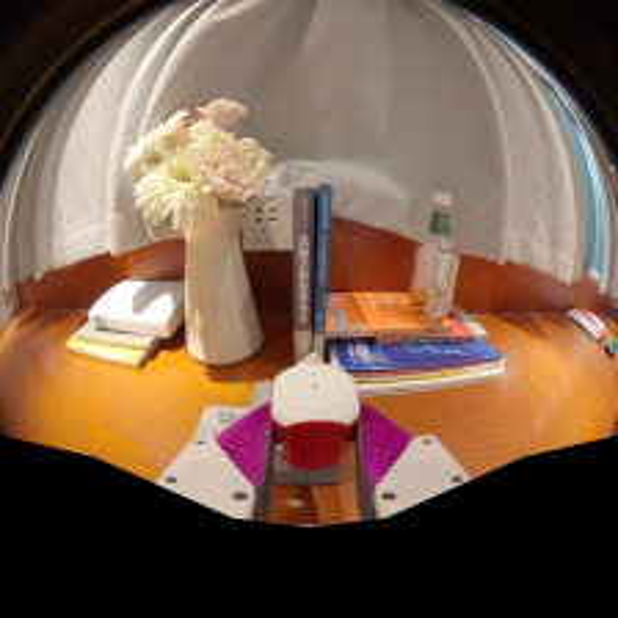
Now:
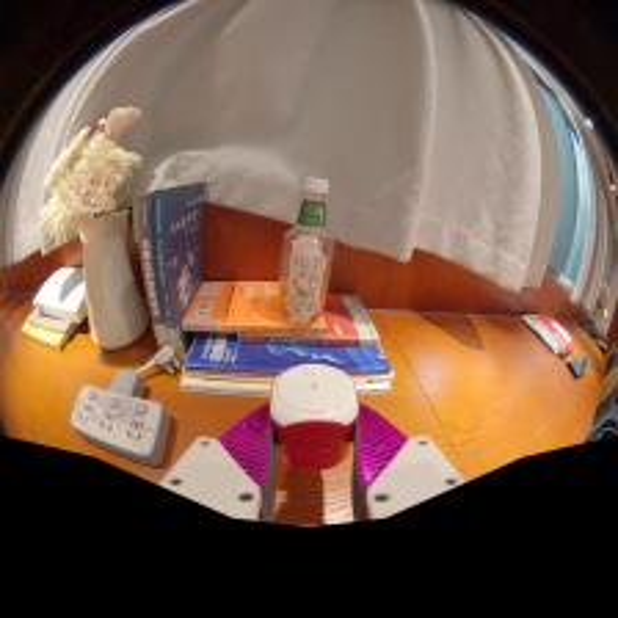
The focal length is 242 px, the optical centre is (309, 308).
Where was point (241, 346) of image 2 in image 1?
[383, 349]
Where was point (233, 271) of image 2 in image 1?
[347, 282]
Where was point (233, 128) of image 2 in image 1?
[336, 143]
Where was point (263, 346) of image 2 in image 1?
[401, 347]
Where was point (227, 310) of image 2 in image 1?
[363, 316]
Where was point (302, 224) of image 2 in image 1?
[434, 233]
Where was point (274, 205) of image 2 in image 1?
[388, 218]
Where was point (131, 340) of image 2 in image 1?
[249, 354]
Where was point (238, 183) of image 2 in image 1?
[354, 196]
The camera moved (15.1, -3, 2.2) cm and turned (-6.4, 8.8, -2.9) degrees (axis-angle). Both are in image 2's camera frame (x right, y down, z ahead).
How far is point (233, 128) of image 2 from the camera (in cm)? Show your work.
In image 1: (336, 143)
Lens distortion: too large to triangulate
Estimated depth ≈ 32.7 cm
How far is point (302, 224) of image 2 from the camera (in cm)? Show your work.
In image 1: (434, 233)
Lens distortion: too large to triangulate
Estimated depth ≈ 29.3 cm
